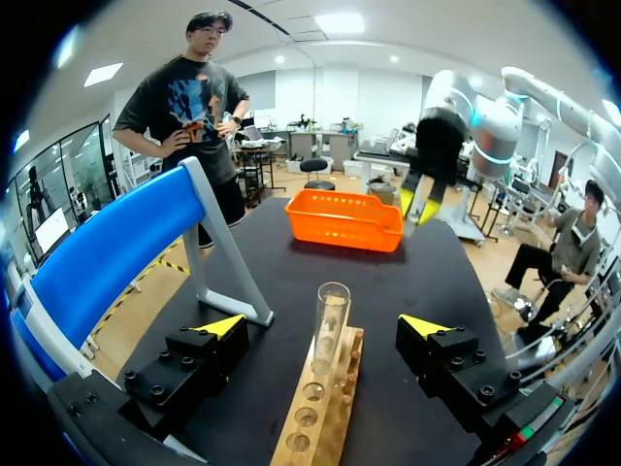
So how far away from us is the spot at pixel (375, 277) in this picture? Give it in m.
0.428 meters

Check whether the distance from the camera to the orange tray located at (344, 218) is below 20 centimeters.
no

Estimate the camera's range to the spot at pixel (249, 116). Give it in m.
4.819 meters

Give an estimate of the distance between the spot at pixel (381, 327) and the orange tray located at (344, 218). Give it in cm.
24.5 centimeters

